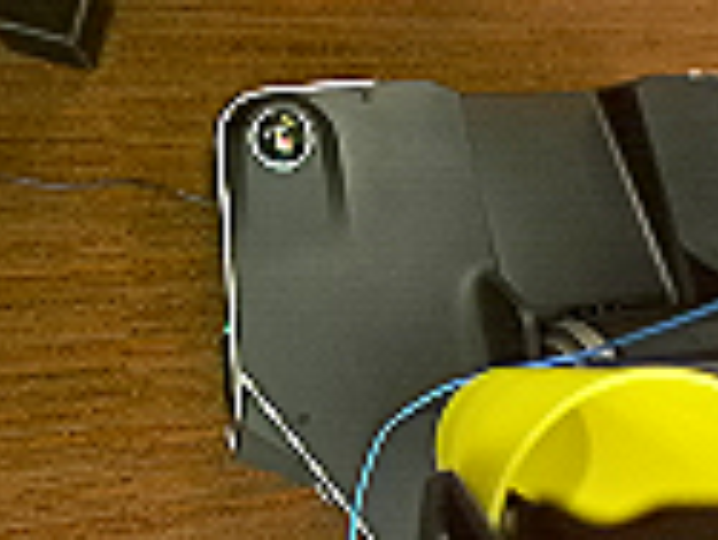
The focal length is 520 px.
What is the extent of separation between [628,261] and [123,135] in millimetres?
654

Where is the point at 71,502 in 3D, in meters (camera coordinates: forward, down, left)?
(0.659, 0.291, 0.357)

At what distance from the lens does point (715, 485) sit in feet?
0.43

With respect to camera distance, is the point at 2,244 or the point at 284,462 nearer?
the point at 284,462

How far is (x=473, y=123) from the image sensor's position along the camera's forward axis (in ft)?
1.77

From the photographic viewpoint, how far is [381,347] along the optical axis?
0.42 meters

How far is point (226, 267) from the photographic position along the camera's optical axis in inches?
16.72

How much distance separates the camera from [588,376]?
0.13 metres

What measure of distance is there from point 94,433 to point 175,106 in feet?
1.48

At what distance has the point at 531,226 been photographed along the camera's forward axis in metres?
0.51

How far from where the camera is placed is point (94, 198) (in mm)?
702

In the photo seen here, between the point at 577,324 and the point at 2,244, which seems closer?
the point at 577,324

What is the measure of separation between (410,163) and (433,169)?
2.2 cm

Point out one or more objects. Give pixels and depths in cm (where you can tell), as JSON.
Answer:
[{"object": "dark brown wood-grain floor", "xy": [48, 318], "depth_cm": 67.9}, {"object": "small yellow plastic bowl", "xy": [623, 439]}]

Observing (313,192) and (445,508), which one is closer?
(445,508)

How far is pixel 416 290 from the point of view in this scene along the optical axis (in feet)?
1.44

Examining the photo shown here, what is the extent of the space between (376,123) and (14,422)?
22.52 inches

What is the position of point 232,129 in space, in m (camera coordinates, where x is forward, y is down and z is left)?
(0.450, -0.121, 0.108)
